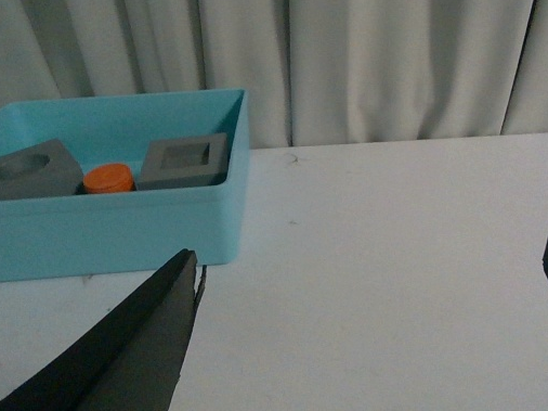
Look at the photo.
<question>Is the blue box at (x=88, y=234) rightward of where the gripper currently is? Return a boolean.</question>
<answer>false</answer>
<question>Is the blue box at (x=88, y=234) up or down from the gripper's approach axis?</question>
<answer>down</answer>
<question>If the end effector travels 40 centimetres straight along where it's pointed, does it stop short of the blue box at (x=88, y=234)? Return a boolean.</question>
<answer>false</answer>
